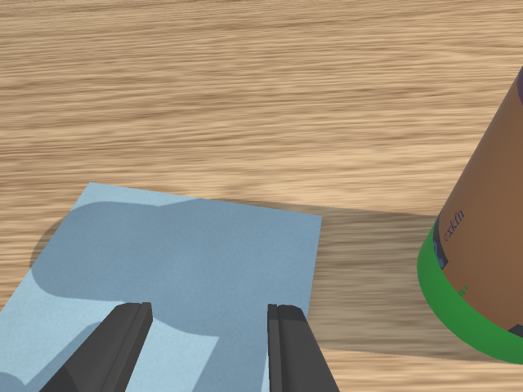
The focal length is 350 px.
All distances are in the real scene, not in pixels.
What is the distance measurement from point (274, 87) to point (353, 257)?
0.090m

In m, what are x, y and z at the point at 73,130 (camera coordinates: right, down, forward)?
(-0.080, -0.028, 0.150)

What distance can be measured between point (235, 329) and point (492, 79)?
0.151 metres

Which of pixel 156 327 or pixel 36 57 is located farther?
pixel 36 57

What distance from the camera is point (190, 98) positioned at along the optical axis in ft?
0.523

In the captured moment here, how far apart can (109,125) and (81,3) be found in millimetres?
137

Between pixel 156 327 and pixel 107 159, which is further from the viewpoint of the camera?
pixel 107 159

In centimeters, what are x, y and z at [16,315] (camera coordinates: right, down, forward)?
(-6.8, 3.3, 9.8)

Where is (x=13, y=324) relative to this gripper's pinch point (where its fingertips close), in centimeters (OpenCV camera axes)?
(-5.6, 0.8, 1.4)

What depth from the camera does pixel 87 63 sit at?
0.605 ft

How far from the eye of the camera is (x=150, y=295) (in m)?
0.099

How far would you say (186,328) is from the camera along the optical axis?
0.304ft

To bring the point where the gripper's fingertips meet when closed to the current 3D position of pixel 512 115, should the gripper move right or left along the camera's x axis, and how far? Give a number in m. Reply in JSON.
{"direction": "right", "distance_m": 0.053}

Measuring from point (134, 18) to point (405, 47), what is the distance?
0.157m

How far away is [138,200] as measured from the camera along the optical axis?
0.398 feet

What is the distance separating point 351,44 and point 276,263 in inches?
5.09

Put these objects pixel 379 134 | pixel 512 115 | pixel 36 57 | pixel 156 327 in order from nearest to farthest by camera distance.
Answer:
pixel 512 115
pixel 156 327
pixel 379 134
pixel 36 57

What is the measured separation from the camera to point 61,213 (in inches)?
4.83

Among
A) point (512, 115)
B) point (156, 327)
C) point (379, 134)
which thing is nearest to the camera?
point (512, 115)

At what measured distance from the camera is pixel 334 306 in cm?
9.6

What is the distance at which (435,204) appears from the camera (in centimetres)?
11.5

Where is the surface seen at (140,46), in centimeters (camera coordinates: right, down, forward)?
(-6.5, -8.1, 19.2)

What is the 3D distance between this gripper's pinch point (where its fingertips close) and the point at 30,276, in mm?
61

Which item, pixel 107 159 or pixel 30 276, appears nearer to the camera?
pixel 30 276

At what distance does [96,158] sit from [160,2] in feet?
0.460

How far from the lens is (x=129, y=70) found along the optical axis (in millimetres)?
177
